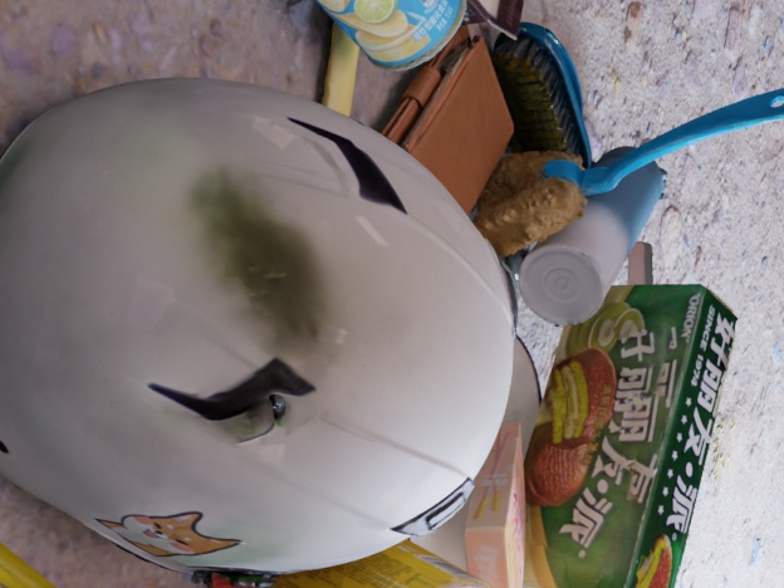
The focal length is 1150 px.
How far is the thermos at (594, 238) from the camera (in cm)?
89.4
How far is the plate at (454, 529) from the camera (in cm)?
80.8
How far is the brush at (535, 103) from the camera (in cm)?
84.8
